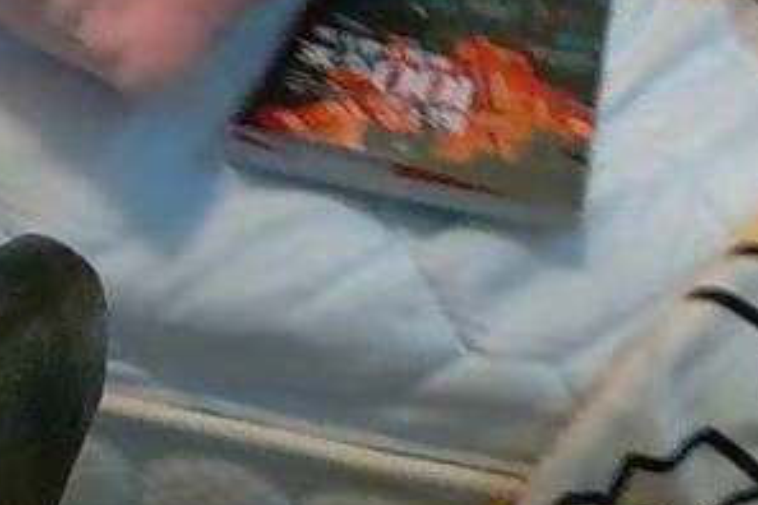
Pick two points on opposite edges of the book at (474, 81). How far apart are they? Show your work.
Physical size ≈ 13.6 cm
Opposite edges: (285, 50), (595, 101)
Size in the image = √((595 - 285)² + (101 - 50)²) = 314 px
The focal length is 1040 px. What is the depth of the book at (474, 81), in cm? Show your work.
Depth = focal length × physical size / size in the image = 1040 × 13.6 / 314 = 45.0 cm
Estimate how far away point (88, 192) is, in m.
0.42
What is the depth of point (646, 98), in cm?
45.9
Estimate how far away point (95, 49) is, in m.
0.37
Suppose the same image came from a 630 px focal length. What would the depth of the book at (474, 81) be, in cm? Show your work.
Depth = focal length × physical size / size in the image = 630 × 13.6 / 314 = 27.3 cm
